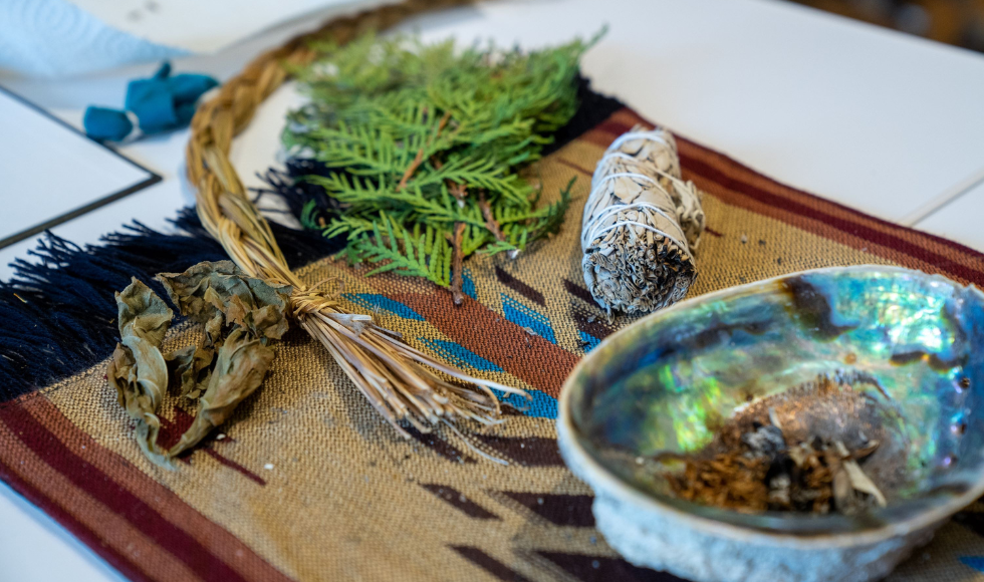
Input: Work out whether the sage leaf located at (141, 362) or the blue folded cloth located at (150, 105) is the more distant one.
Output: the blue folded cloth
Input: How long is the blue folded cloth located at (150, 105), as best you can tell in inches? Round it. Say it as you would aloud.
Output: three inches
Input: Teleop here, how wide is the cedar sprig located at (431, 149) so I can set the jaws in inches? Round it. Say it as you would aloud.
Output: five inches
